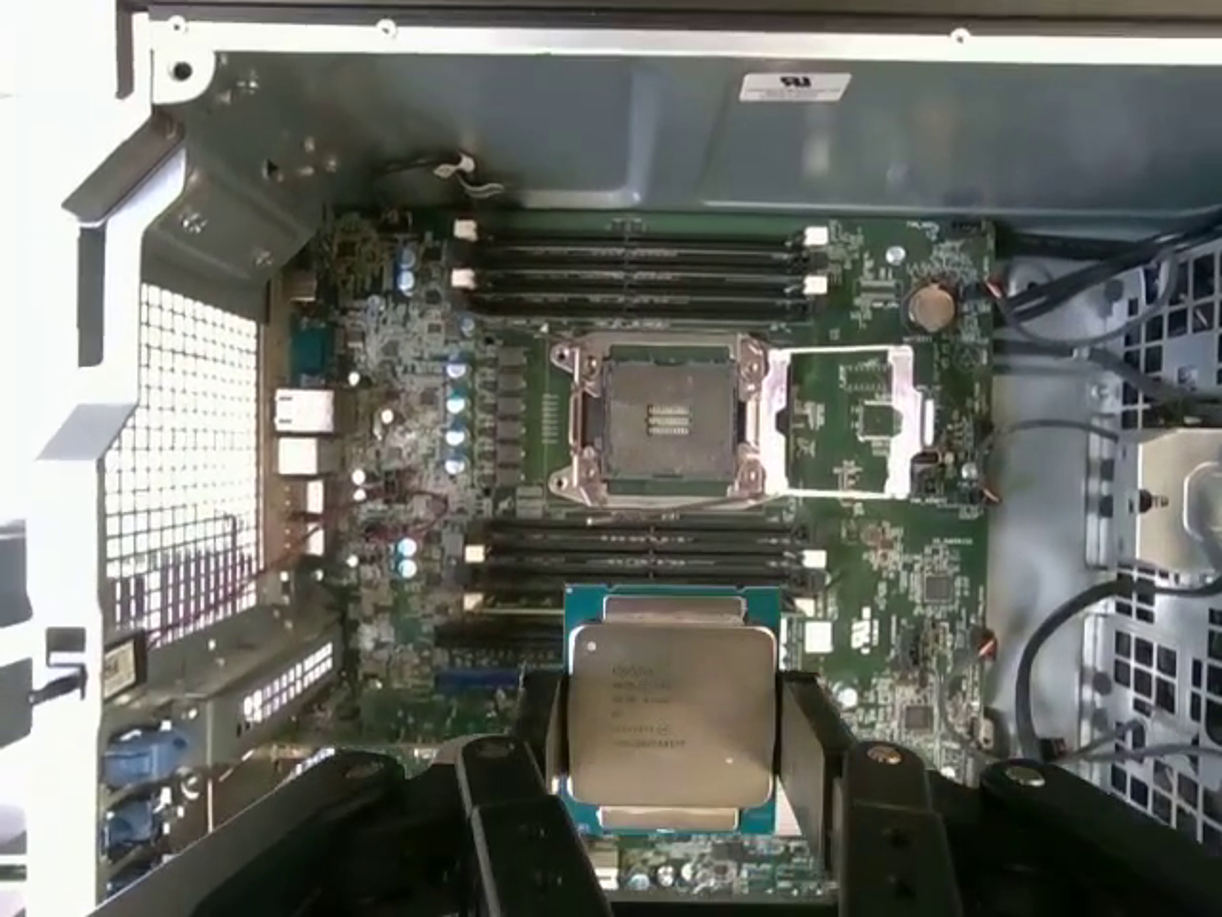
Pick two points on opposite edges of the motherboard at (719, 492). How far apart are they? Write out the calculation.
Real size ≈ 28.1 cm
Endpoints: (343, 482), (990, 500)
Apparent size = √((990 − 343)² + (500 − 482)²) = 647 px
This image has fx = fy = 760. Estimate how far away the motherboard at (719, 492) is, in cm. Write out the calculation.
Depth = focal length × real size ÷ apparent size = 760 × 28.1 ÷ 647 = 33.0 cm
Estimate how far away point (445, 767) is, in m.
0.11
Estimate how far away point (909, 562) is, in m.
0.34
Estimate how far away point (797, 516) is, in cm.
33.5
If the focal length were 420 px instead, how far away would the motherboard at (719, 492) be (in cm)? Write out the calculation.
Depth = focal length × real size ÷ apparent size = 420 × 28.1 ÷ 647 = 18.2 cm
